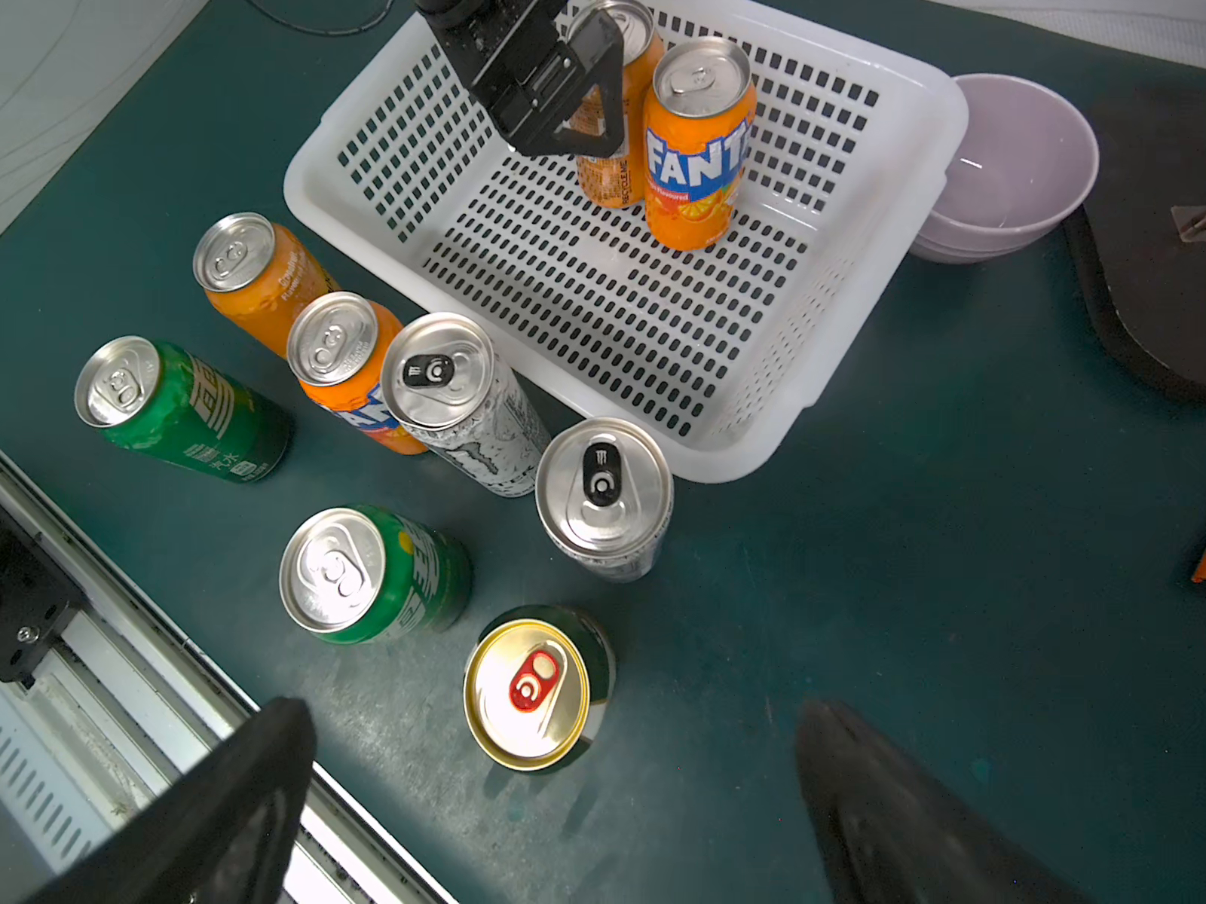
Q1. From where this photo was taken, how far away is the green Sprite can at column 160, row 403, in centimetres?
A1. Around 30 cm.

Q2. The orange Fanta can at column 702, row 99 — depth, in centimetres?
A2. Around 29 cm.

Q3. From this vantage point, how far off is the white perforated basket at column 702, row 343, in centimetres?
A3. Around 37 cm.

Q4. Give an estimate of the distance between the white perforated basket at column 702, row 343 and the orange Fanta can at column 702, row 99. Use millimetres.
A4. Around 144 mm.

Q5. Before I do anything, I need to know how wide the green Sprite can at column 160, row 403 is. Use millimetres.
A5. Around 64 mm.

